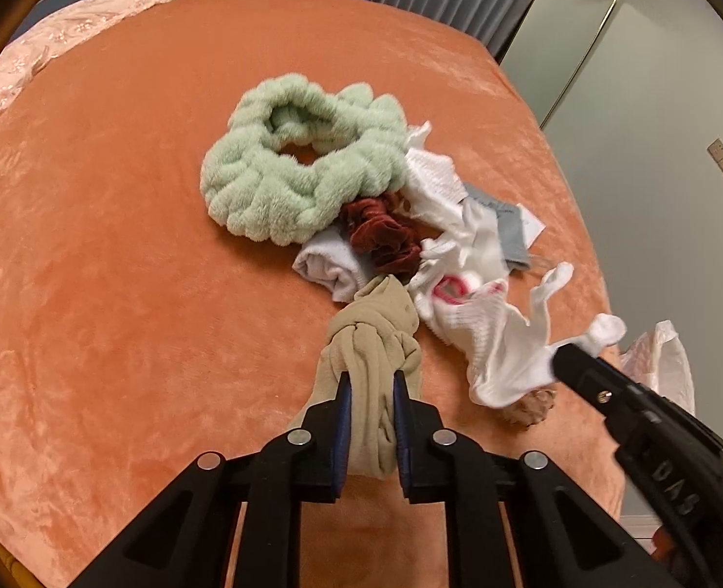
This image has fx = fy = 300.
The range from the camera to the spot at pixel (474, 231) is nineteen centimetres.
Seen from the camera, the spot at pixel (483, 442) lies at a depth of eighteen centimetres.
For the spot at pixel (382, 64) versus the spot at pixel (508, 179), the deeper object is the spot at pixel (382, 64).
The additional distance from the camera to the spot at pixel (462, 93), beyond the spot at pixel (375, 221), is twenty-seven centimetres.
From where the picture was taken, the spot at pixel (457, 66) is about fifty-two centimetres away.
